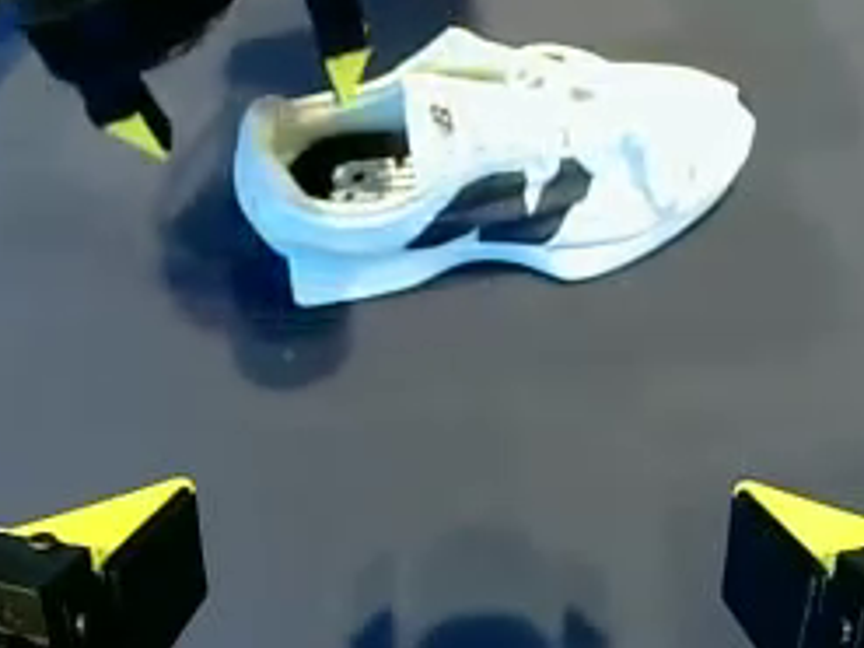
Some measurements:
Is the shoe at (564, 162)'s width bigger than 28 cm? Yes or no?
no
Please report the distance between the lens and the black insole at (369, 145). Measure in centimetres.
40.1 cm
What's the camera depth reading for the shoe at (564, 162) (centimetres)?
36.8 cm
